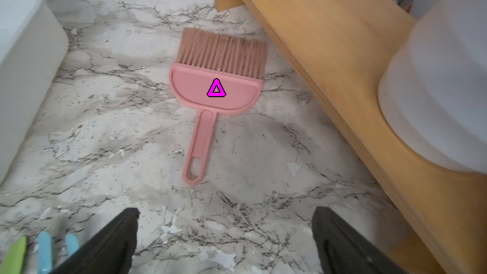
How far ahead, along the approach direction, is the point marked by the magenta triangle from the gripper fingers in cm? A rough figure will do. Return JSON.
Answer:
{"estimate_cm": 16}
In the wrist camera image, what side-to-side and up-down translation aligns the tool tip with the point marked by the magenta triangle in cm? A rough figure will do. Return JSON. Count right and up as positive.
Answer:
{"right_cm": -1, "up_cm": 1}
